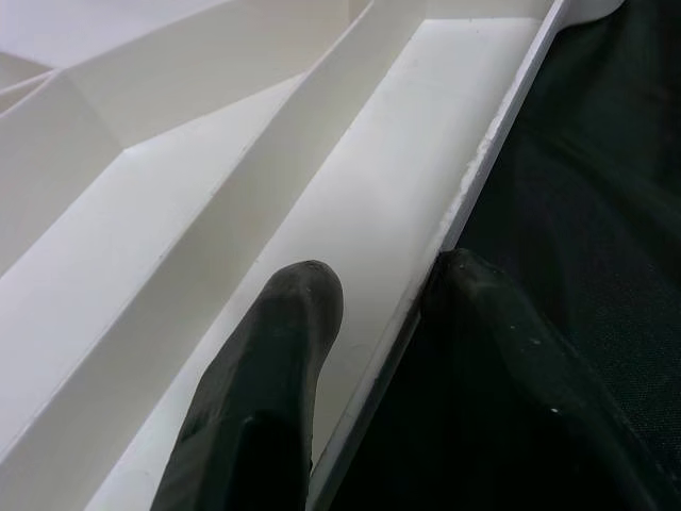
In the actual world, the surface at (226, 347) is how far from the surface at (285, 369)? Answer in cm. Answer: 1.6 cm.
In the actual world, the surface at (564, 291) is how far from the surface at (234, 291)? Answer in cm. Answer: 9.3 cm.
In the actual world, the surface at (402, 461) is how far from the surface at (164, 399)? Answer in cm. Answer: 7.1 cm.
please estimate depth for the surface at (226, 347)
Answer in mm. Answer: 71 mm.
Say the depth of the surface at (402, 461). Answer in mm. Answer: 81 mm.
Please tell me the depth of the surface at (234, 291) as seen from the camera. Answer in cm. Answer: 13.6 cm.
